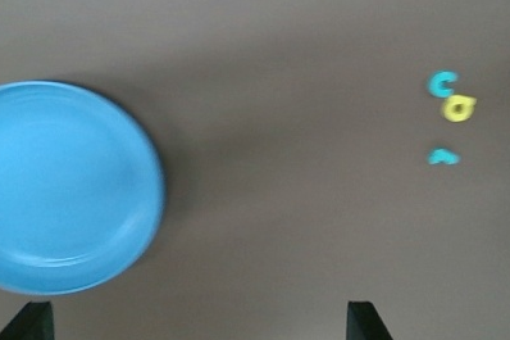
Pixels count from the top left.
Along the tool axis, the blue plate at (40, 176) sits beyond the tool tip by 27.5 centimetres.
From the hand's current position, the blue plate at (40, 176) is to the left.
